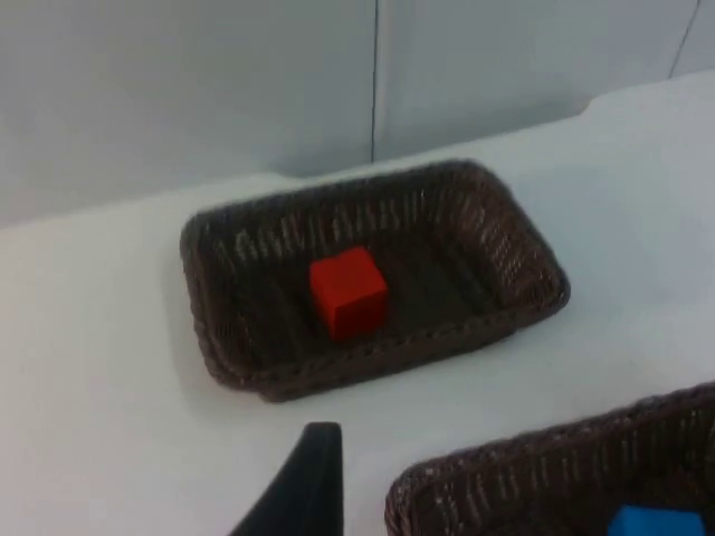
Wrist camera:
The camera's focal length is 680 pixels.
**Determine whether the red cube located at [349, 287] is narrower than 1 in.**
nope

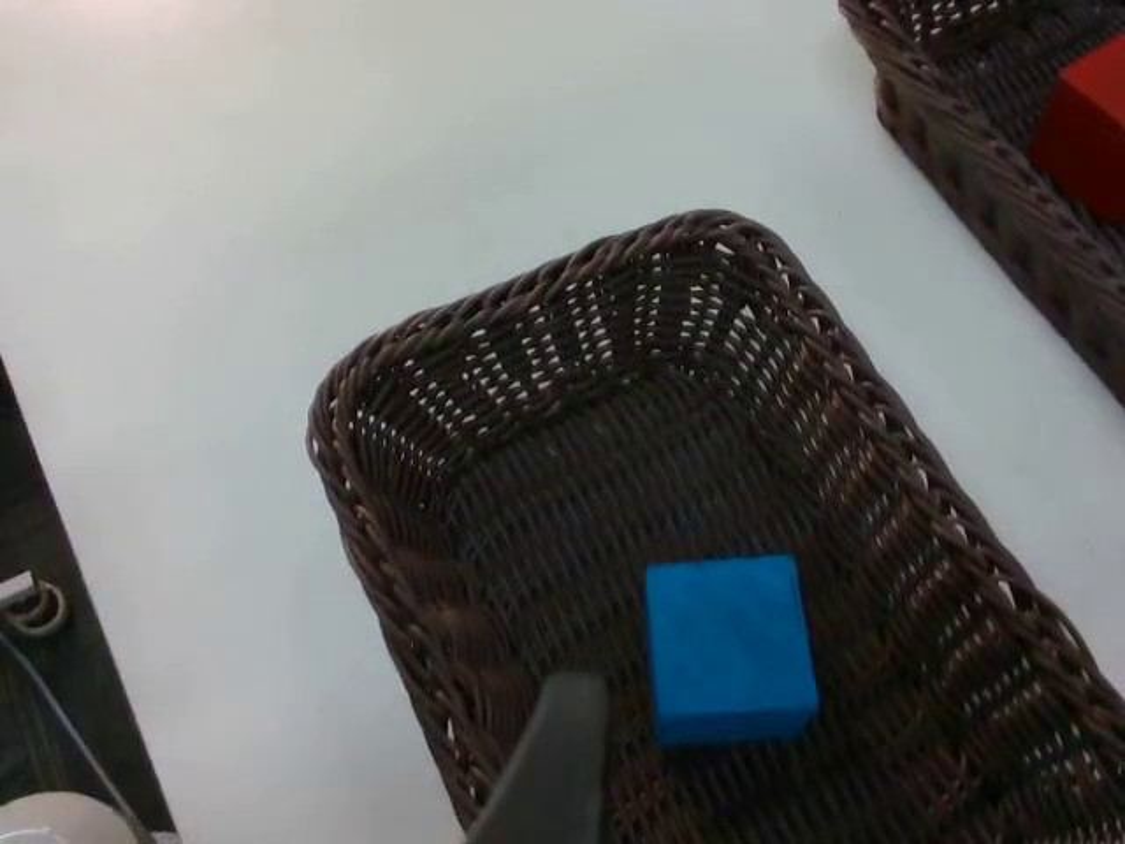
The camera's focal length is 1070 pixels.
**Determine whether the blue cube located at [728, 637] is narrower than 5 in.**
yep

